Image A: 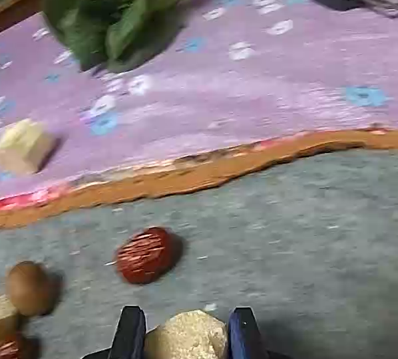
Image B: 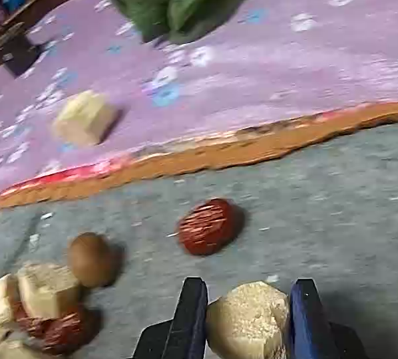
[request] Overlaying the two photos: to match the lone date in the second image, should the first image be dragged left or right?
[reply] right
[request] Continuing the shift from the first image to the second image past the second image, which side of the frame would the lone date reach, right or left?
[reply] right
